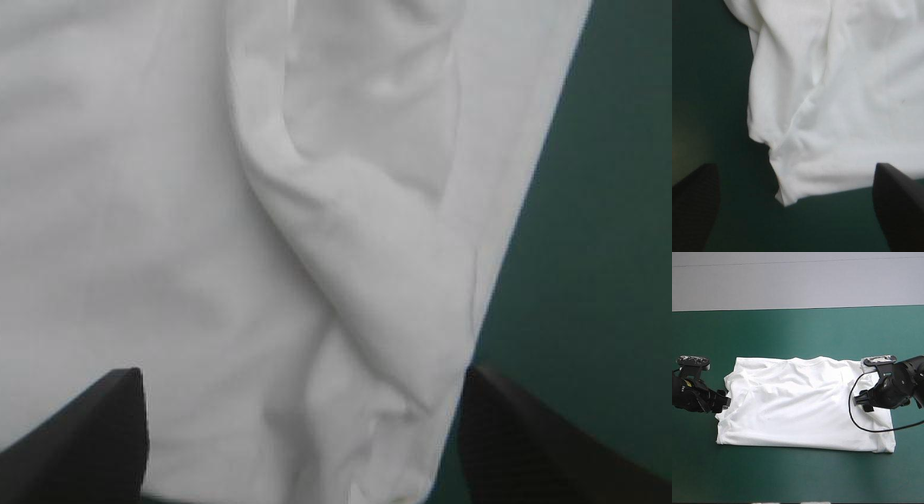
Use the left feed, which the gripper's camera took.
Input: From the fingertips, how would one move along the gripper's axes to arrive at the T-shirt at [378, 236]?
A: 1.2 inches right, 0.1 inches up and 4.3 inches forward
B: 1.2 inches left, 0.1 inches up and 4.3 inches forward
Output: A
